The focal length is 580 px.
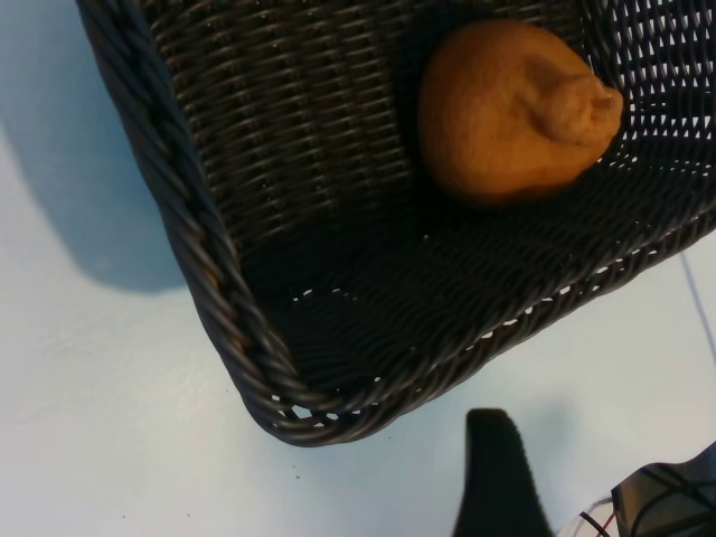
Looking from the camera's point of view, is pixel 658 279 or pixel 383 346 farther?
pixel 658 279

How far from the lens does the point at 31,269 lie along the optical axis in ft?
0.49

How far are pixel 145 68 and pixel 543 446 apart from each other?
22.8 cm

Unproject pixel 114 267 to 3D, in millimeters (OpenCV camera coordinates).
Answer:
(-69, 4, 161)

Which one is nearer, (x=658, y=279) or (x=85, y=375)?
(x=85, y=375)

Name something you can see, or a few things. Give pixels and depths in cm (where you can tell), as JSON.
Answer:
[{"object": "orange", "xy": [509, 106]}, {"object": "basket", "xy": [191, 224], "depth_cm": 12.6}]

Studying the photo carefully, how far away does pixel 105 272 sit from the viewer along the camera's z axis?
0.16 meters

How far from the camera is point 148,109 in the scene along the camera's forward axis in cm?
12.3

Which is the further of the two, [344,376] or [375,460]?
[375,460]

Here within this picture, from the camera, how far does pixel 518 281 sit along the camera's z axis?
16.4 cm

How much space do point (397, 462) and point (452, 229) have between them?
0.10m

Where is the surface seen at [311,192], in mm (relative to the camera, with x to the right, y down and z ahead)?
(-17, -19, 181)

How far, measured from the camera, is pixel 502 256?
0.581 feet

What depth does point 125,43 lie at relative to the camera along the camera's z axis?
0.406ft

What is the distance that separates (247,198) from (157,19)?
0.172ft

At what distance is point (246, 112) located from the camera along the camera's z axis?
0.547 ft

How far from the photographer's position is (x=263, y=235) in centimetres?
17.6
